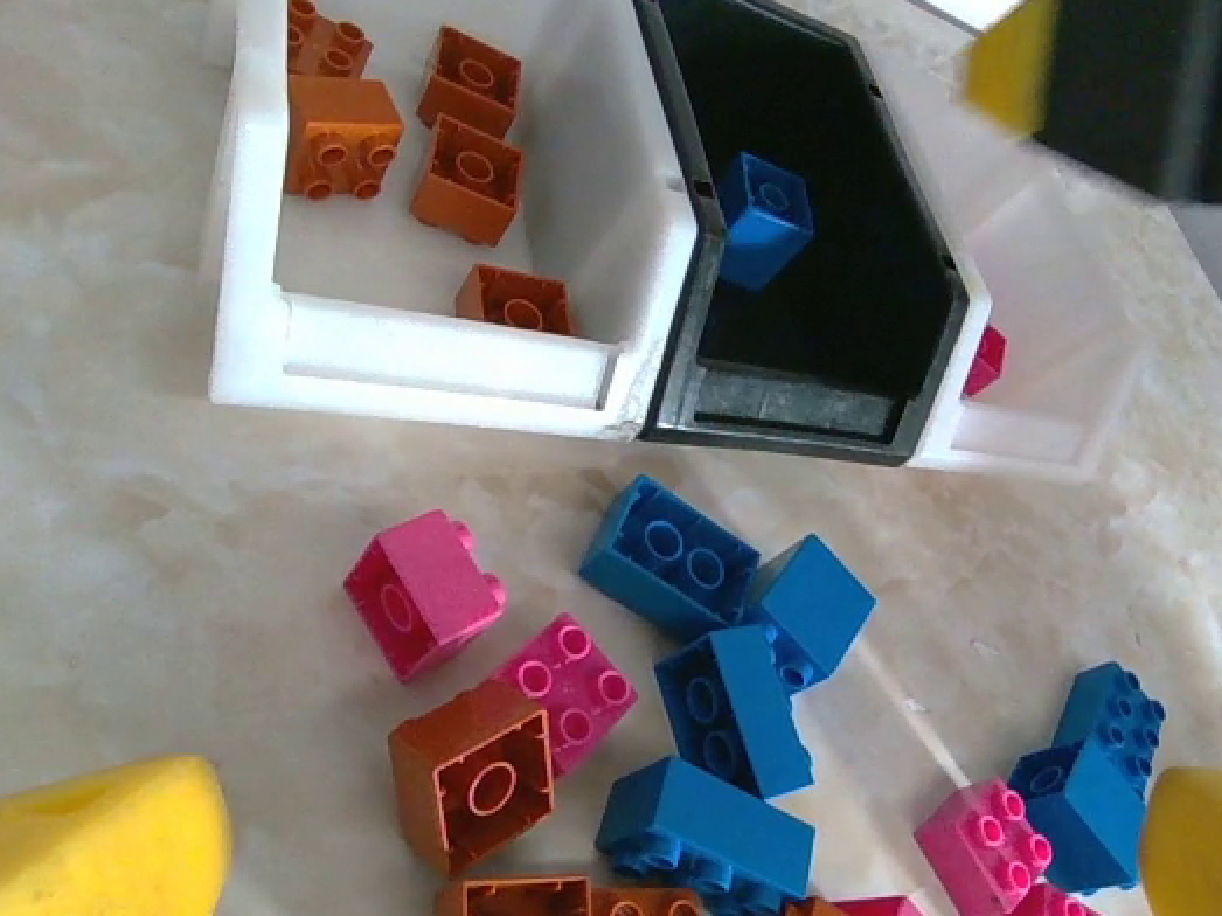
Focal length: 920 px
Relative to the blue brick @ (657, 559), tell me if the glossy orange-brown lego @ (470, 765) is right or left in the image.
left
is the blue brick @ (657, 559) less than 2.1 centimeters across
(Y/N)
N
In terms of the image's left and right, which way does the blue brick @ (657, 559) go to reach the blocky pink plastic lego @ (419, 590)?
left
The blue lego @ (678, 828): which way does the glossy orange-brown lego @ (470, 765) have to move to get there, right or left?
right
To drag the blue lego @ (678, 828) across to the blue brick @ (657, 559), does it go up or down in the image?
up
